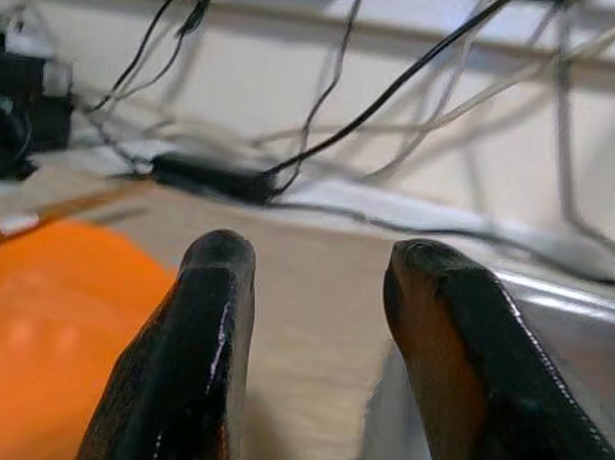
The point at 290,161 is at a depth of 508 mm.
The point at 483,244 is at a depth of 527 mm.
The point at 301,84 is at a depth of 551 mm.
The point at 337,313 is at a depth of 305 mm.
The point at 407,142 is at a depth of 537 mm.
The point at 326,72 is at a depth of 543 mm.
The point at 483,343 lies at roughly 65 mm from the camera.
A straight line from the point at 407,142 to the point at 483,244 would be 133 mm long.
